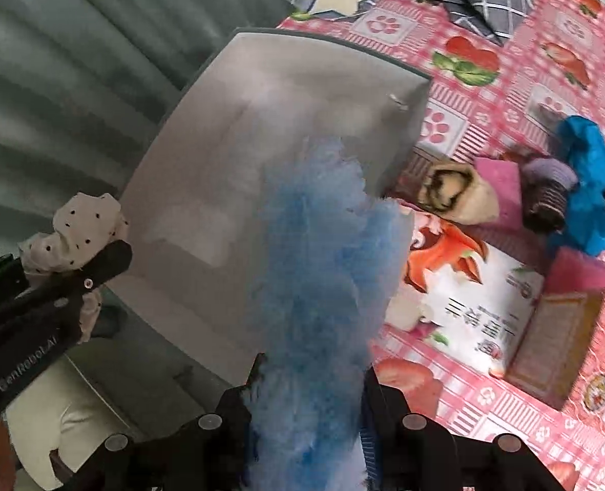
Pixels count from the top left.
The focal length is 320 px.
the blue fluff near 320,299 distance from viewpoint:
9.2 cm
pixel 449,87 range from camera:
30.4 cm
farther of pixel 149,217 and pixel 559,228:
pixel 149,217
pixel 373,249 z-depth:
9.4 cm
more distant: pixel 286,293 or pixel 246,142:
pixel 246,142
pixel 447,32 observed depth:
31.7 cm
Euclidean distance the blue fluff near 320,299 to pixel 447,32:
42.3 cm
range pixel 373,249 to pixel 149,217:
26.3 cm
